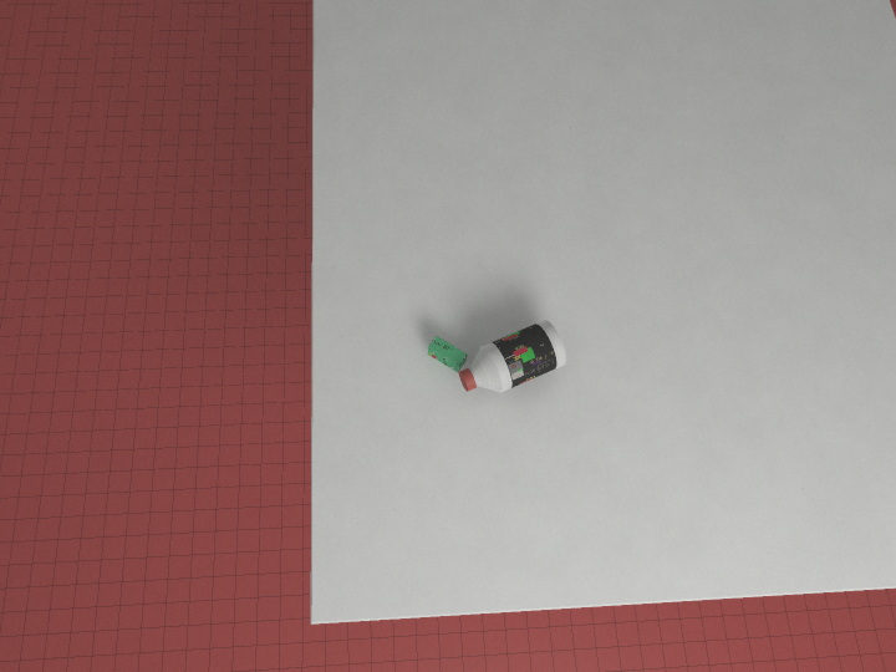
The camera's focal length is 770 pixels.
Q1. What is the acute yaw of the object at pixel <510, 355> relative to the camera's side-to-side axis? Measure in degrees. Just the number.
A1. 25

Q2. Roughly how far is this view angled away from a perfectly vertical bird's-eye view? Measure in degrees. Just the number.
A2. 21

